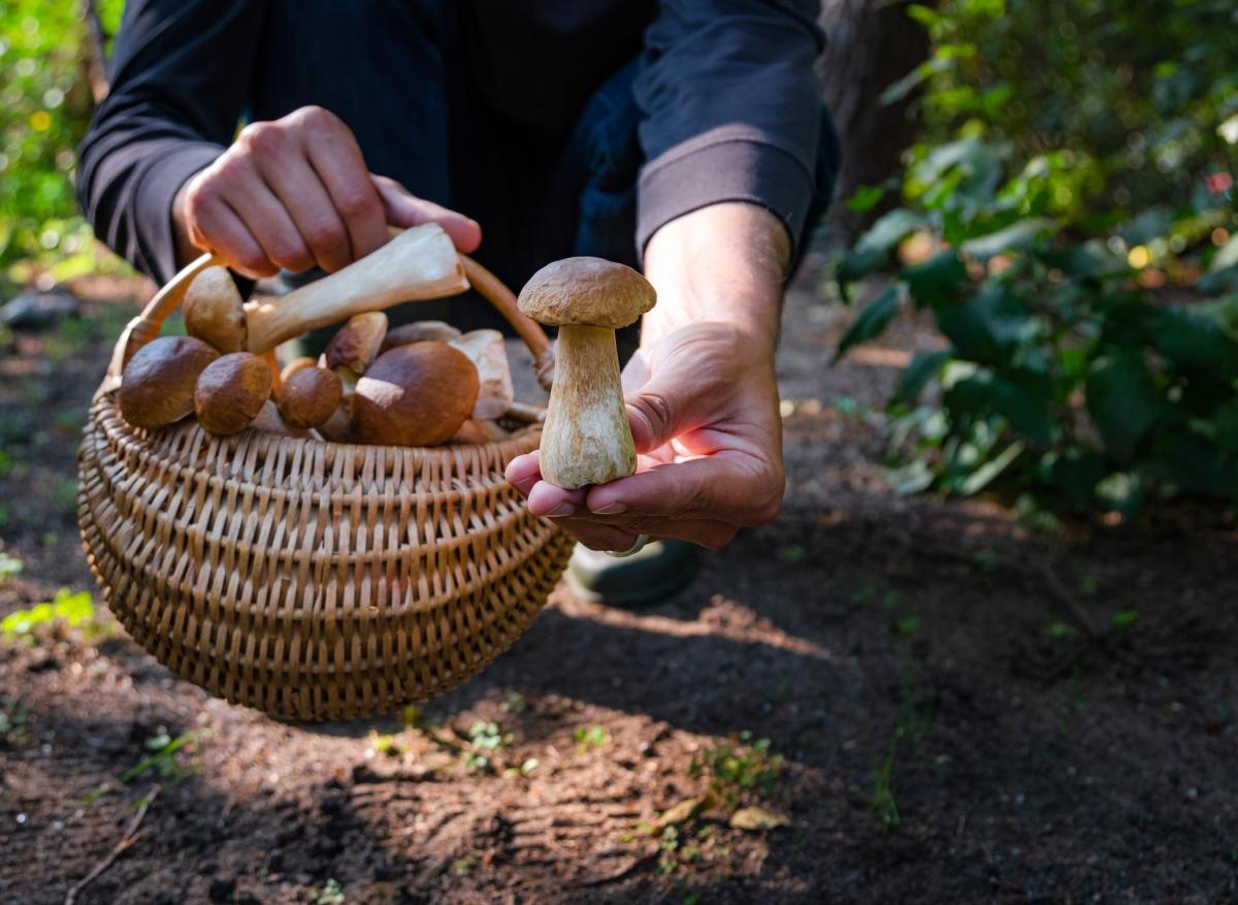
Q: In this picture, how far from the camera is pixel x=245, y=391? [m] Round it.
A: 0.93
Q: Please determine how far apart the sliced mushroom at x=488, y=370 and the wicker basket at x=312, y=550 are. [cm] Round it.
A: 19
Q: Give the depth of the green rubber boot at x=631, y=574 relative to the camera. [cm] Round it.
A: 140
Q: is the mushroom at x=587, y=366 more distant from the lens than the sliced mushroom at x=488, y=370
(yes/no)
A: no
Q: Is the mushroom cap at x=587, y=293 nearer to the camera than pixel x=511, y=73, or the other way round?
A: mushroom cap at x=587, y=293
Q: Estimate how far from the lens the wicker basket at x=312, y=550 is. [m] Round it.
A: 0.92
